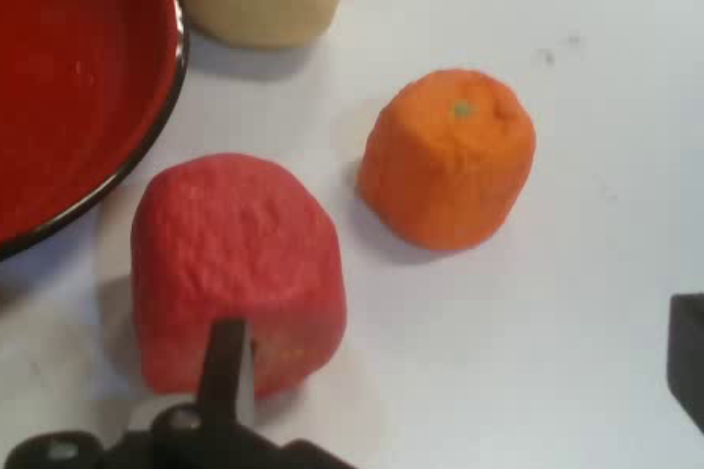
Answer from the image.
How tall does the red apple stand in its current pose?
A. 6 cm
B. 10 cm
A.

